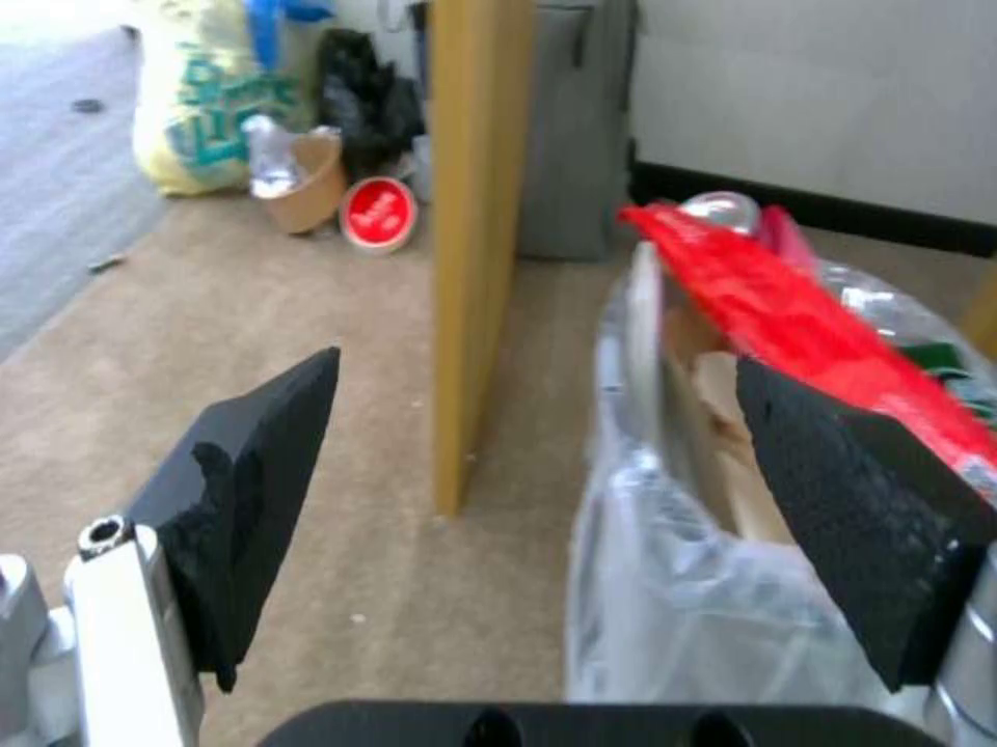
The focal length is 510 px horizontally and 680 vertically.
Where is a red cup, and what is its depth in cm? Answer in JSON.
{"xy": [379, 214], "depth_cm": 91.8}
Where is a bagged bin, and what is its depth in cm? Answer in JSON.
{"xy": [666, 602], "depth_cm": 24.2}
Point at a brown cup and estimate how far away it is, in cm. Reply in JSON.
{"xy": [307, 191], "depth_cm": 89.0}
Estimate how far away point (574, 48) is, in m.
0.754
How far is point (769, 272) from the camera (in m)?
0.275
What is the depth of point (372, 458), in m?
0.575
